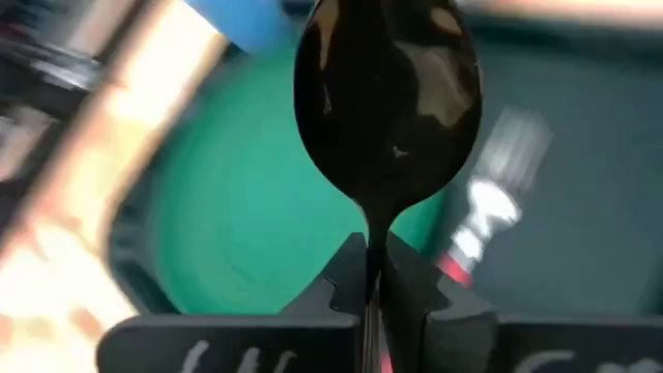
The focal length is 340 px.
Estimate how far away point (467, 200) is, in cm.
22.1
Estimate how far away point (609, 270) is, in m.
0.176
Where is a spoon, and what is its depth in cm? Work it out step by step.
Location: (386, 98)
Edge pixels: (307, 149), (471, 149)
Apparent span = 471 − 307 = 164 px
Real span ≈ 4.5 cm
Distance = focal length × real span ÷ apparent span = 340 × 4.5 ÷ 164 = 9.3 cm
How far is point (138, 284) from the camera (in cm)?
31.9
